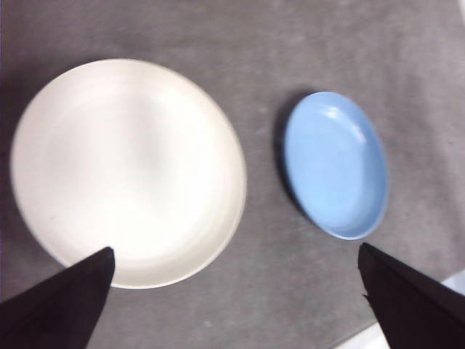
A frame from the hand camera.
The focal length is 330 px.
Report the distance the blue plate at pixel (x=336, y=166) lies ahead of the fingertips along the gripper's heading. (Unit: centimetres)
Answer: approximately 33.5cm
Measure how far the white plate at pixel (x=127, y=171) is from the gripper's fingertips. (Unit: centimetres)
Answer: approximately 21.3cm
How far is the blue plate at pixel (x=336, y=166) laterally from where the fingertips are in centimetres?
Answer: right: 13.7cm
